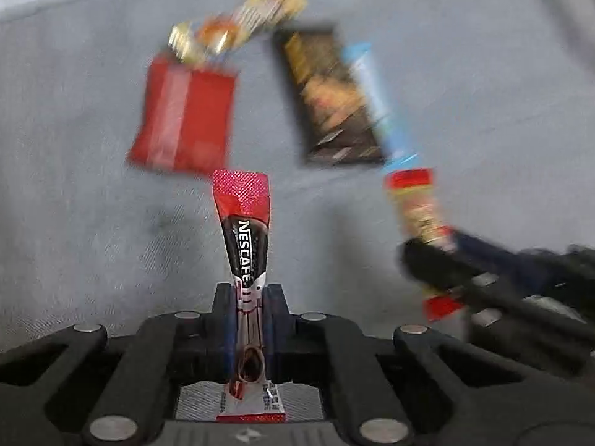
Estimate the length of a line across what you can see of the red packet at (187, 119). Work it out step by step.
True span ≈ 5.2 cm
Opposite edges: (144, 109), (229, 129)
Apparent span = √((229 − 144)² + (129 − 109)²) = 87 px
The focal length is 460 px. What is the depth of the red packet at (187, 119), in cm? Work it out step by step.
Depth = focal length × true span / apparent span = 460 × 5.2 / 87 = 27.5 cm
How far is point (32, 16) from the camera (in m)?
0.30
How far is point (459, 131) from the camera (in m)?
0.31
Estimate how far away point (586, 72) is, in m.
0.40
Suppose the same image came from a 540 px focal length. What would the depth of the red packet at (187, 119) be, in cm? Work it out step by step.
Depth = focal length × true span / apparent span = 540 × 5.2 / 87 = 32.3 cm
